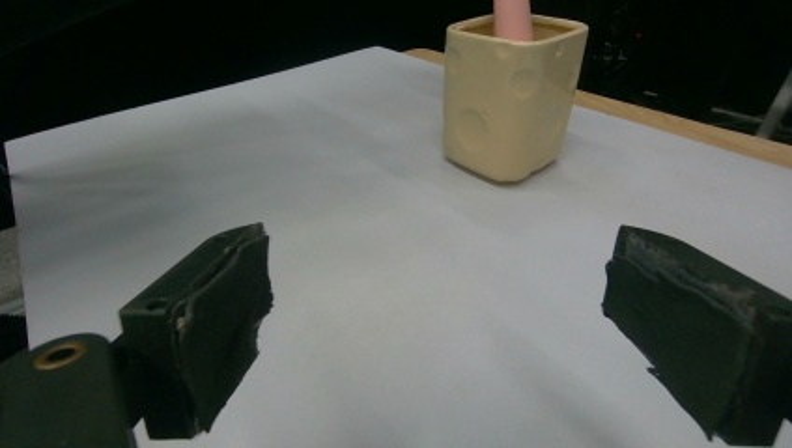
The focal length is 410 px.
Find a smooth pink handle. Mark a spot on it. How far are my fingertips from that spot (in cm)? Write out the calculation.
Where the fingertips would meet: pixel (427, 247), depth ≈ 11.2 cm
Smooth pink handle: pixel (516, 21), depth ≈ 29.4 cm
Forward = object depth - fingertip depth = 29.4 - 11.2 = 18.2 cm
Right of the fingertips ≈ 7.9 cm
Down from the fingertips ≈ -15.4 cm
Straight-line distance = √(forward² + right² + down²) = √(18.2² + 7.9² + (-15.4)²) = 25.1 cm
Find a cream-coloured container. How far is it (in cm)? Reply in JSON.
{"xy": [510, 77], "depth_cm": 26.7}
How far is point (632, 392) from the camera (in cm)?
18.3
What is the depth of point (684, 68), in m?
1.591
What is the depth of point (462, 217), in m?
0.294
